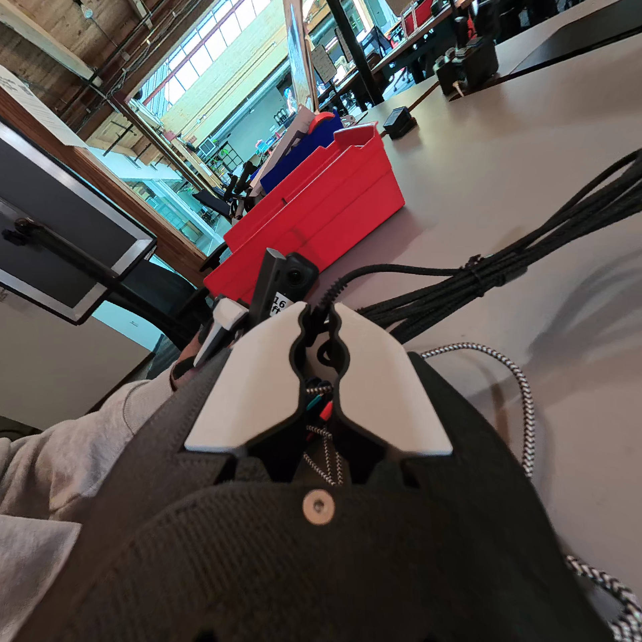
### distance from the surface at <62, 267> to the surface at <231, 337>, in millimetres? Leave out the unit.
578

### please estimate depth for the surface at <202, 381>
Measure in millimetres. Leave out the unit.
82

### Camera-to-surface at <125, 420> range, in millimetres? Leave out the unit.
275

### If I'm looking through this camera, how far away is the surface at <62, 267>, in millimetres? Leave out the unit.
542

